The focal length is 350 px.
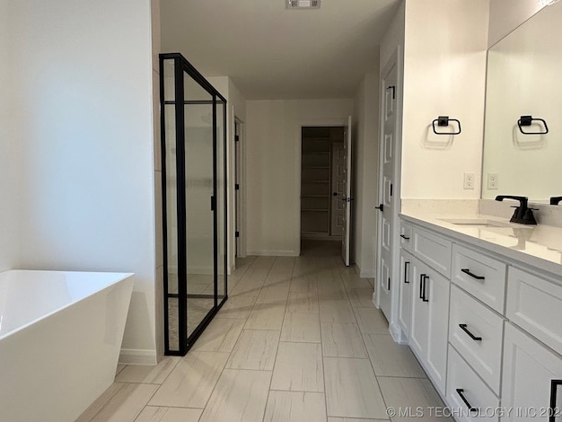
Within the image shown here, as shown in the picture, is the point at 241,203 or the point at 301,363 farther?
the point at 241,203

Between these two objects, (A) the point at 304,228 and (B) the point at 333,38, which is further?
(A) the point at 304,228

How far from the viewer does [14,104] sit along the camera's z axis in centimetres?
213

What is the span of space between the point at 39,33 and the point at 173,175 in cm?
113

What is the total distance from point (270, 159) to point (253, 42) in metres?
2.33

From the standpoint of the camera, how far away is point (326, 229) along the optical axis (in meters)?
7.30

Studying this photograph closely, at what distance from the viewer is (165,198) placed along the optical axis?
2230mm

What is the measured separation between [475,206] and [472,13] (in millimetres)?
1308

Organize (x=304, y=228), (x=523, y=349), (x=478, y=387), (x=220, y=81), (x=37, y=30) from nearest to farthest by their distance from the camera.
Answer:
(x=523, y=349) → (x=478, y=387) → (x=37, y=30) → (x=220, y=81) → (x=304, y=228)

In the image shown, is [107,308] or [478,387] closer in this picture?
[478,387]

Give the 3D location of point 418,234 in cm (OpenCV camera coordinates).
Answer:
(81, 14, 205)

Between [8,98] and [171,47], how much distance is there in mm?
1558

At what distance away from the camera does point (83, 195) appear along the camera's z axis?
2147 mm

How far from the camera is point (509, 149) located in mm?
2184

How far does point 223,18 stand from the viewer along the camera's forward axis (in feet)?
8.78

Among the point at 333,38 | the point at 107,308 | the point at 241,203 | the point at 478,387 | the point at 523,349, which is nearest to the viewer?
the point at 523,349

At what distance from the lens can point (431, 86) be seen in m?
2.38

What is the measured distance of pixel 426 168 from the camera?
241cm

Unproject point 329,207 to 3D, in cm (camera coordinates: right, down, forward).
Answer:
(101, -7, 720)

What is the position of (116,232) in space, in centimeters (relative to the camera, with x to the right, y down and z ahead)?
(-100, 13, 213)

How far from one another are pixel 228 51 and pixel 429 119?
6.65 ft

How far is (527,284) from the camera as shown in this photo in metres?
1.00

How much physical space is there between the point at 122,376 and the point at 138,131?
1.43 meters
